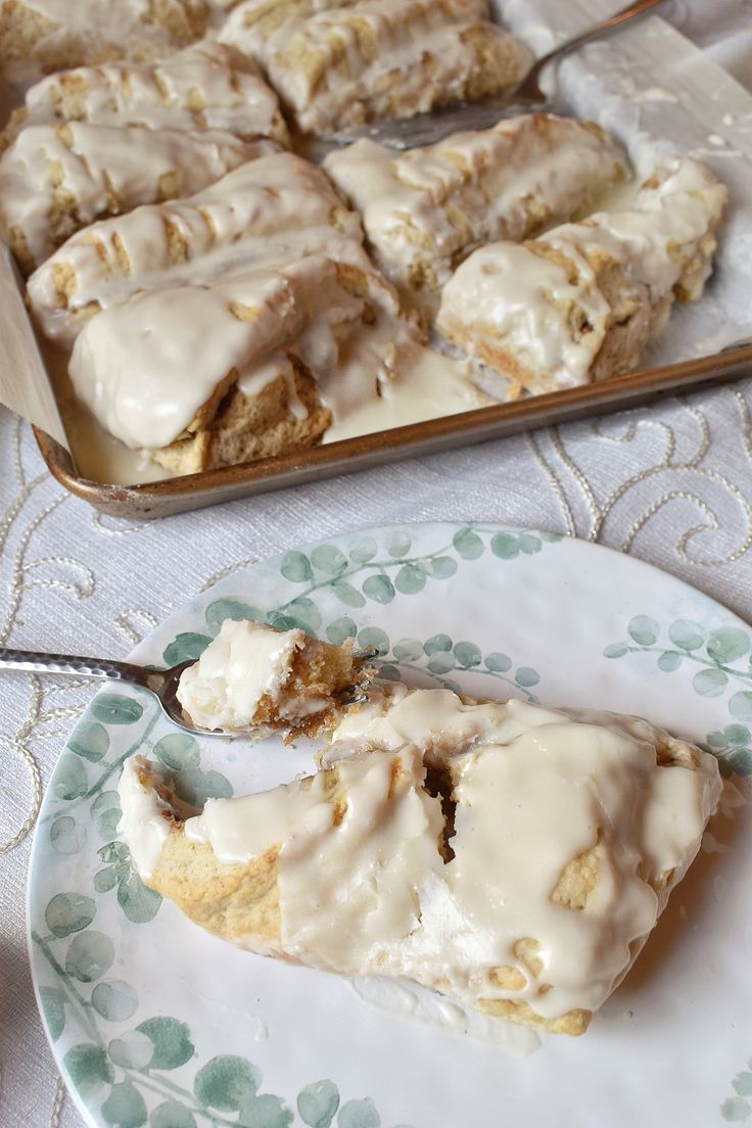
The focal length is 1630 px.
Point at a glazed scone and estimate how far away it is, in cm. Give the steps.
Pixel: (448, 857)
Endpoints: (137, 866), (700, 839)
Size in the image = sqrt((700 - 137)^2 + (866 - 839)^2) = 564 px
Physical size ≈ 13.0 cm
Depth = focal length * physical size / size in the image = 1630 * 13.0 / 564 = 37.6 cm
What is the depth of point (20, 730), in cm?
44.7
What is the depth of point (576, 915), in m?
0.36
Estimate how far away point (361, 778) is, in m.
0.38
